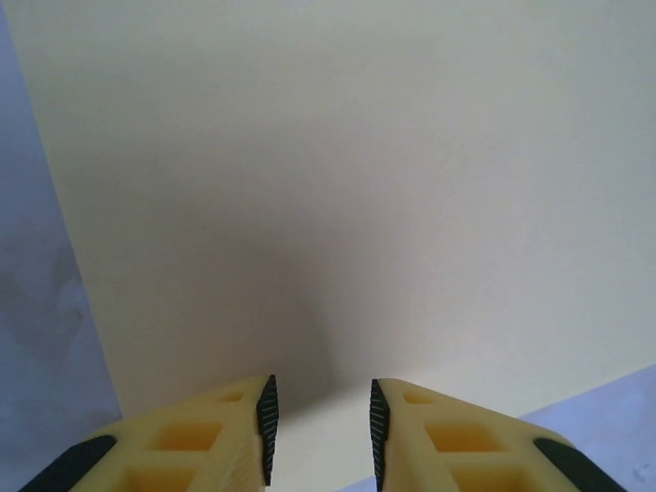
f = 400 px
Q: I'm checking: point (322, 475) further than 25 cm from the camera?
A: No
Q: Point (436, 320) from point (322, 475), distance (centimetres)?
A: About 5.1 cm.
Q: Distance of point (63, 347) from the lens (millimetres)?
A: Roughly 81 mm from the viewpoint.
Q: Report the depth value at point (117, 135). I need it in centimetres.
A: I'd say 7.8 cm.
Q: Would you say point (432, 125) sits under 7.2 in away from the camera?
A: Yes
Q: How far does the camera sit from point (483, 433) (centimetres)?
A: Roughly 6.8 cm.
